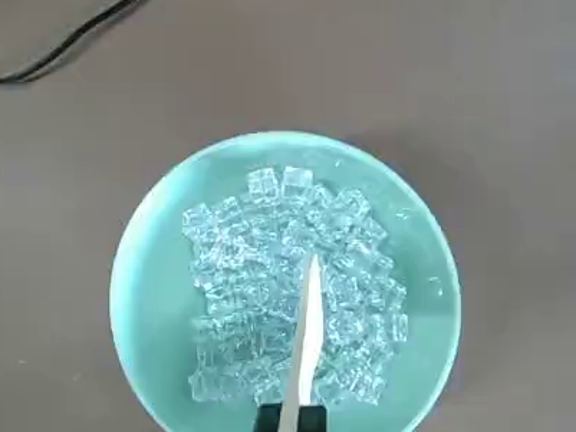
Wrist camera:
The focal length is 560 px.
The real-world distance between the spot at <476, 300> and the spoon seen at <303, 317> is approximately 24 centimeters.
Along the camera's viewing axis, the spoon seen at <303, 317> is 19 centimeters out.
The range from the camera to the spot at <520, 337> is 39 centimeters.
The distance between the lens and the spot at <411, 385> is 32 centimeters.
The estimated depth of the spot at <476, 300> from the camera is 39 centimeters.
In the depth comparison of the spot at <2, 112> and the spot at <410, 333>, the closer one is the spot at <410, 333>.
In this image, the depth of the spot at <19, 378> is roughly 45 centimeters.
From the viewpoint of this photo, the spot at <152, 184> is 42 centimeters away.
